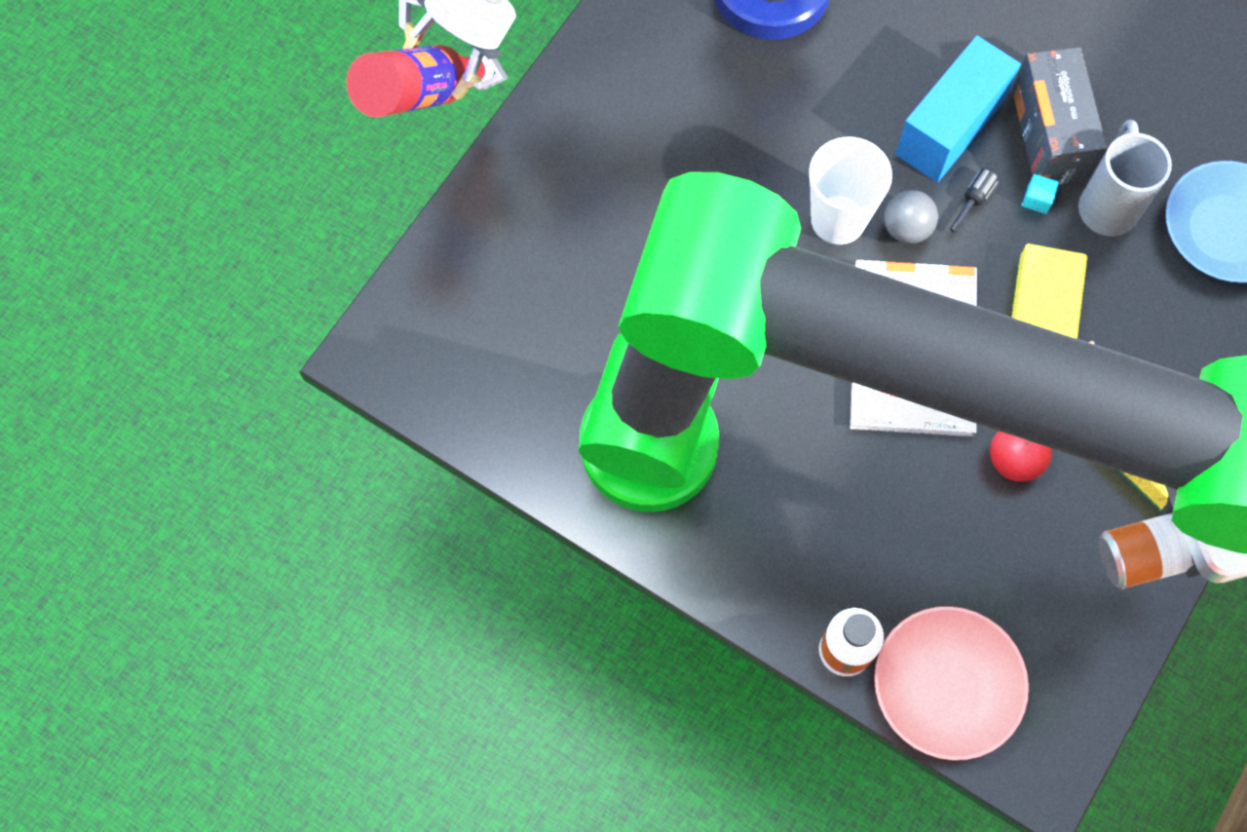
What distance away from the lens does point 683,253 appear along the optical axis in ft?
3.613

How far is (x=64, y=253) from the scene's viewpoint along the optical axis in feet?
8.234

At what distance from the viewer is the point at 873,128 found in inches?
67.18

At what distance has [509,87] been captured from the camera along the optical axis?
2.601 meters

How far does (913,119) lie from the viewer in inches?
64.01

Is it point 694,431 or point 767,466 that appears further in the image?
point 767,466

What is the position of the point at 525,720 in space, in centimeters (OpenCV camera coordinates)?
(-14.4, 44.9, 225.4)

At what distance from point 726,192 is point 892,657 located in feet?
1.921

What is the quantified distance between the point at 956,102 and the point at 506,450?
1.987 feet

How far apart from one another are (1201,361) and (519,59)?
4.568 ft

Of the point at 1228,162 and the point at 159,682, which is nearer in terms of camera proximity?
the point at 1228,162

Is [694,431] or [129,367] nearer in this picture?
[694,431]

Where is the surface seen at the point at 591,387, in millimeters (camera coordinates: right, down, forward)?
(-33, -30, 1611)

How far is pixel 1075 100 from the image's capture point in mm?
1632

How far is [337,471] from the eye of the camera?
2383 millimetres

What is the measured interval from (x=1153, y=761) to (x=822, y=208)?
1.115 meters

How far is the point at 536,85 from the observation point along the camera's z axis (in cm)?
173.0
